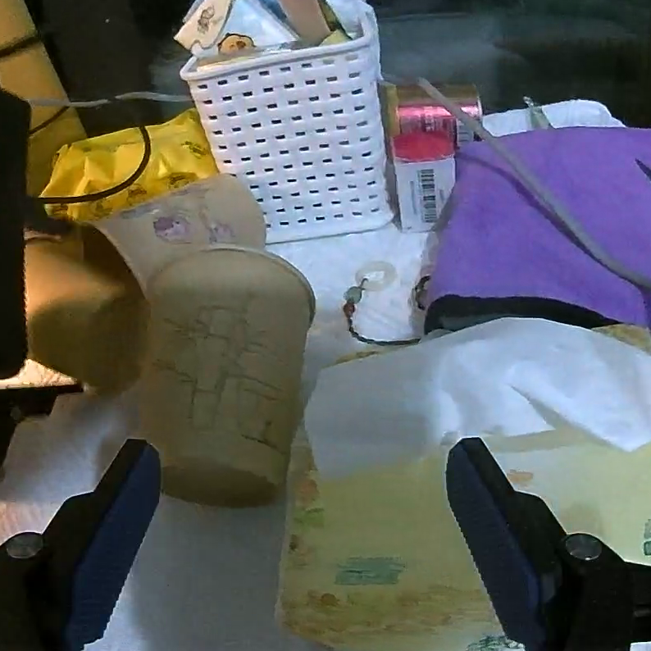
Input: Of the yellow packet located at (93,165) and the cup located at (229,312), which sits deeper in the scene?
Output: The yellow packet
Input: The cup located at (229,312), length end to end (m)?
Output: 0.096 m
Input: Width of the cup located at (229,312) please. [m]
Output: 0.056 m
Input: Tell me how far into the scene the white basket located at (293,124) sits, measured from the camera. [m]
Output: 0.251 m
